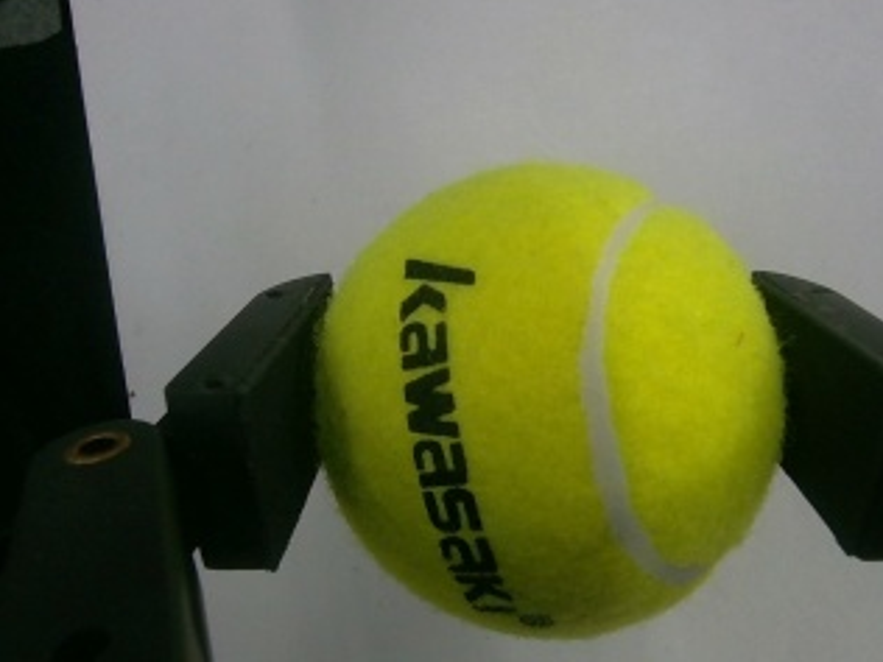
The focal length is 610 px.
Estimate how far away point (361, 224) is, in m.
0.192
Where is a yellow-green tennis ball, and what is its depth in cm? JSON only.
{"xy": [551, 406], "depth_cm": 6.9}
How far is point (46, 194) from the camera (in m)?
0.302
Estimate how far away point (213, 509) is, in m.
0.074
